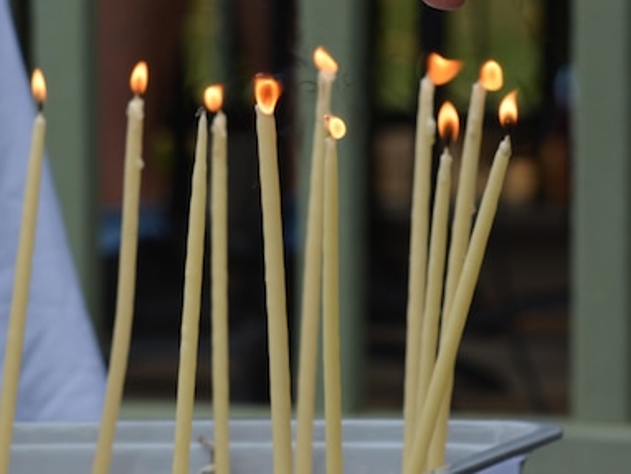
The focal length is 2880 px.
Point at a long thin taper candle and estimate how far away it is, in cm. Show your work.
Pixel: (420, 228)
Edge pixels: (403, 453), (433, 53)
Apparent size = sqrt((433 - 403)**2 + (453 - 53)**2) = 401 px
Real size ~ 13.9 cm
Distance = focal length * real size / apparent size = 2880 * 13.9 / 401 = 99.8 cm
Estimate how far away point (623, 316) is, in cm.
182.6
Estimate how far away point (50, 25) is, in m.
1.878
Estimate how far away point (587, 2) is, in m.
1.812
